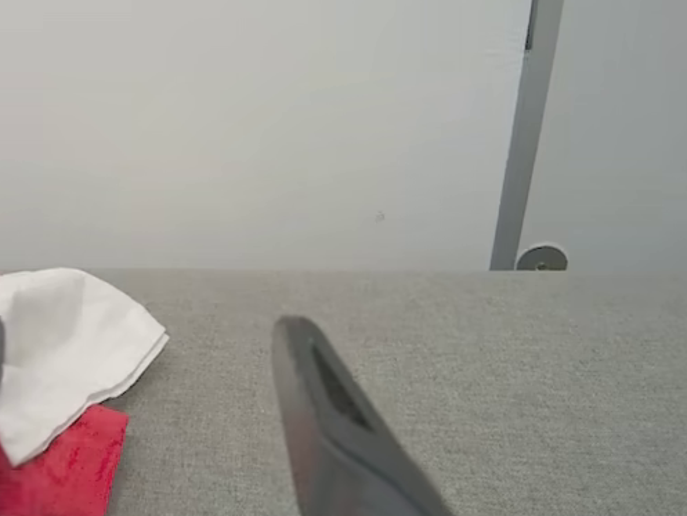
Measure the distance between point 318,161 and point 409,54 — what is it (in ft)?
0.371

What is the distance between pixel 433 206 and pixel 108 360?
0.412 metres

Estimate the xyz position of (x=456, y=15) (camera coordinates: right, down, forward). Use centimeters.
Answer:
(8.6, -19.1, 57.8)

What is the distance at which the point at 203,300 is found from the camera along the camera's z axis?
39.3 cm

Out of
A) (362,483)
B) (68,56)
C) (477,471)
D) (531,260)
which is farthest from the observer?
(531,260)

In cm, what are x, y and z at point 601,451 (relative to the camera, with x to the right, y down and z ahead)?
(9.6, 7.5, 31.2)

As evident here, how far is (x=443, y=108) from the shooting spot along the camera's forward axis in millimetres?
611

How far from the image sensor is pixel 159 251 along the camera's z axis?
2.090 feet

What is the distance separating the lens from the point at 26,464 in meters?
0.233

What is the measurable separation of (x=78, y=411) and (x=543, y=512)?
17.1 cm

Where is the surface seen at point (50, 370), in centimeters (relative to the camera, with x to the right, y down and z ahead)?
(-11.6, 4.7, 26.3)

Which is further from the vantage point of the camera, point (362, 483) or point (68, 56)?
point (68, 56)

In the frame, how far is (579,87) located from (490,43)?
0.287 feet

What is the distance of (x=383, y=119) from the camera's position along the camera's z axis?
60.8 centimetres

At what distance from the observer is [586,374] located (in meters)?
0.362

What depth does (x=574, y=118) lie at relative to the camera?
0.641 metres

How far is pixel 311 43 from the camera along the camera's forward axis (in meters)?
0.571

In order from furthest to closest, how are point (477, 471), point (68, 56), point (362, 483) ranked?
point (68, 56) → point (477, 471) → point (362, 483)

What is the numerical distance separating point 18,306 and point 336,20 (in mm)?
395

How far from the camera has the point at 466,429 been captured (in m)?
0.313

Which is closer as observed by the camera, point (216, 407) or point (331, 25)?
point (216, 407)

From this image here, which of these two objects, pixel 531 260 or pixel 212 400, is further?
pixel 531 260

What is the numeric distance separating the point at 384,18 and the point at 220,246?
9.56 inches
